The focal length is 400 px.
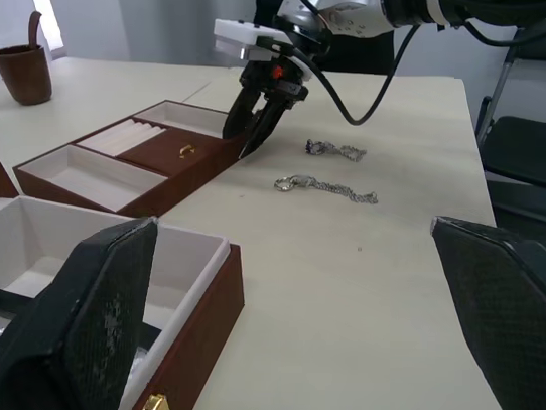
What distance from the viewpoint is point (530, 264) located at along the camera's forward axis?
71mm

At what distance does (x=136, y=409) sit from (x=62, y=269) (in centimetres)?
10.9

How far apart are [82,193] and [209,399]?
0.257m

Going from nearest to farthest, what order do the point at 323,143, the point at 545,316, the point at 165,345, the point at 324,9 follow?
the point at 545,316 → the point at 165,345 → the point at 324,9 → the point at 323,143

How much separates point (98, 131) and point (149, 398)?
0.364m

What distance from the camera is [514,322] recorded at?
2.85 inches

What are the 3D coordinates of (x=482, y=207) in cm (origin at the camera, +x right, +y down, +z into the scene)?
(17.9, 0.1, 34.5)

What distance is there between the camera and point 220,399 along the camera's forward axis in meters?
0.209

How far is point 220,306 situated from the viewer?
21.9cm

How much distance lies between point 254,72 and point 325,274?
0.209 metres

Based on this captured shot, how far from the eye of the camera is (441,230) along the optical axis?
100 millimetres

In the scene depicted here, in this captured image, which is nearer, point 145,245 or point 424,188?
point 145,245

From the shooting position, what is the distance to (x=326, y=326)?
9.67 inches

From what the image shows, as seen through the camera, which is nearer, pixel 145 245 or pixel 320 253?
pixel 145 245

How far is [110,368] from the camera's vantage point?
7.0cm

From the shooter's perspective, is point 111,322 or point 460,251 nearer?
point 111,322

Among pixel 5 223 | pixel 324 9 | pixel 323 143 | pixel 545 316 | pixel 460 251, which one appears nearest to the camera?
pixel 545 316

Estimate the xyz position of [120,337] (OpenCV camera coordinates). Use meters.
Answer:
(-0.029, 0.025, 0.075)

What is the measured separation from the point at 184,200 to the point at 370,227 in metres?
0.168

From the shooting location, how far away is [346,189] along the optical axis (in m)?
0.371

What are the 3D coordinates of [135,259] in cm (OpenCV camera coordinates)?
(-3.0, 1.2, 8.6)

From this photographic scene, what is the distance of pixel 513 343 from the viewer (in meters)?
0.073

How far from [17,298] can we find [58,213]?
0.196 ft
